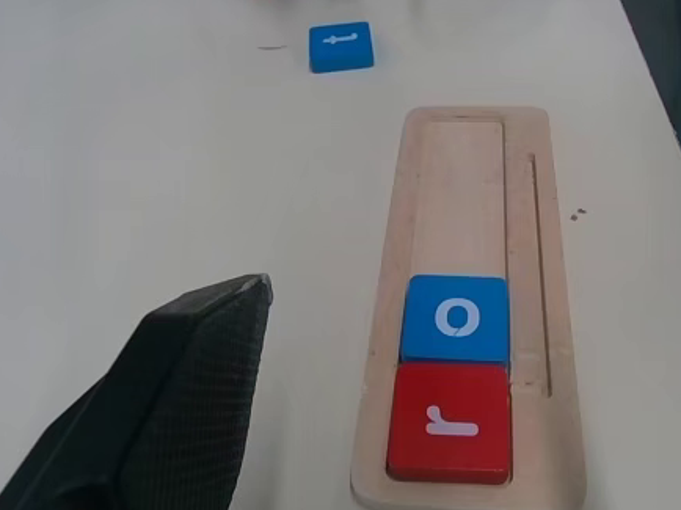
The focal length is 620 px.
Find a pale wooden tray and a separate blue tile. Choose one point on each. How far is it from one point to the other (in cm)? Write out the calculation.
Pale wooden tray: at (474, 187), depth ≈ 23.7 cm
Separate blue tile: at (454, 314), depth ≈ 18.7 cm
Offset across the image ≈ 4.3 cm
Depth offset = 23.7 - 18.7 = 5.0 cm
Total distance = √(offset across the image² + depth offset²) = √(4.3² + 5.0²) = 6.6 cm
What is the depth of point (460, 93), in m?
0.285
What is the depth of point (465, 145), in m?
0.254
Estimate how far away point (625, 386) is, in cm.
18.1
